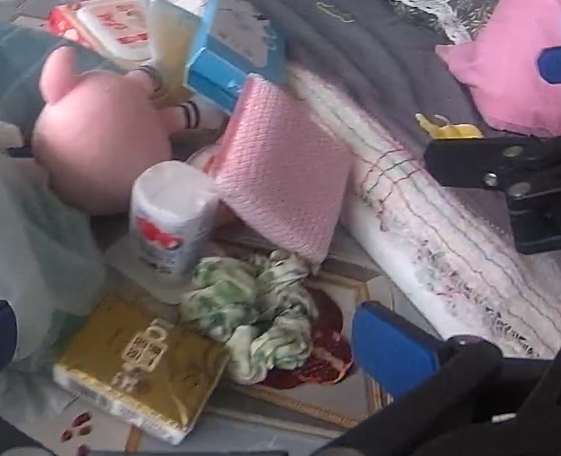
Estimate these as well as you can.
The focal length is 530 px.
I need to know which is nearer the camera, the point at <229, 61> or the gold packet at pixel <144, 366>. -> the gold packet at pixel <144, 366>
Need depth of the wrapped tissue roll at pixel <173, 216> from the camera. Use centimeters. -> approx. 28.0 cm
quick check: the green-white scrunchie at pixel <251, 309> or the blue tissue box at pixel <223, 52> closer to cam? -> the green-white scrunchie
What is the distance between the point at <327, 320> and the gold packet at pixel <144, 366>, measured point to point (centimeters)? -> approx. 12.5 cm
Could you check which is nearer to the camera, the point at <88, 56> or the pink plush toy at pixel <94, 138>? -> the pink plush toy at pixel <94, 138>
